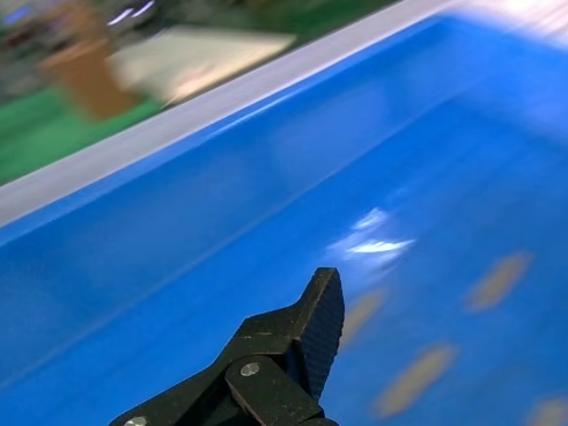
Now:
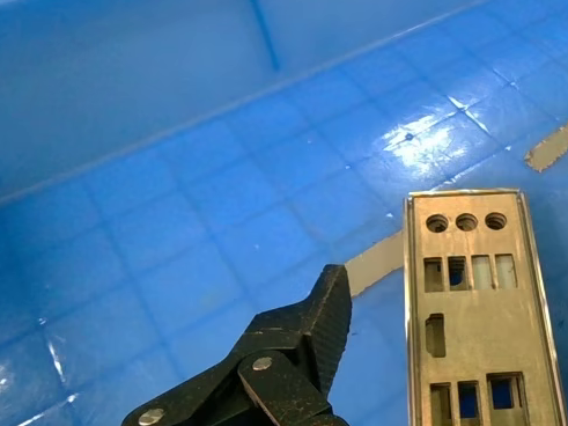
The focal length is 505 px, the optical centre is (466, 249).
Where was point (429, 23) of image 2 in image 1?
[222, 227]
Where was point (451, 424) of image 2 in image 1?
out of view
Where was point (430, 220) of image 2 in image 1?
hidden
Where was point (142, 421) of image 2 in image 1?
on the gripper
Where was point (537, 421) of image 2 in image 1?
out of view
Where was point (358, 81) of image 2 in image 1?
[155, 296]
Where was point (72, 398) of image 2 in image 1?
out of view
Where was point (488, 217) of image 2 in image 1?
hidden
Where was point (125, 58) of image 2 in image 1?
out of view
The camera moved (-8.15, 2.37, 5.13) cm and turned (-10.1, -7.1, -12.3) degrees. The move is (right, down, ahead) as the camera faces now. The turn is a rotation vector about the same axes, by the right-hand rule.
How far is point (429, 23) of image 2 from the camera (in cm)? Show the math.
Match in image 1: (222, 227)
Lens distortion: small
With the camera's turn undone = (222, 227) rotated by (10.1, 7.1, 12.3) degrees = (308, 96)
Parallax in x = 308 - 429 = -121 px
Pixels from centre = 308 - 466 = -158 px
Depth = (focal length * move right - pixels from centre * move ahead) / parallax = (505 * (-8.15) - (-158) * 5.13) / (-121) = (-4115.75 - (-810.54)) / (-121) = -3305.21 / (-121) = 27.3 cm
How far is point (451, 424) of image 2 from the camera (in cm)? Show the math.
Match in image 1: out of view, so can't triangulate
Estimated depth ~ 15.3 cm
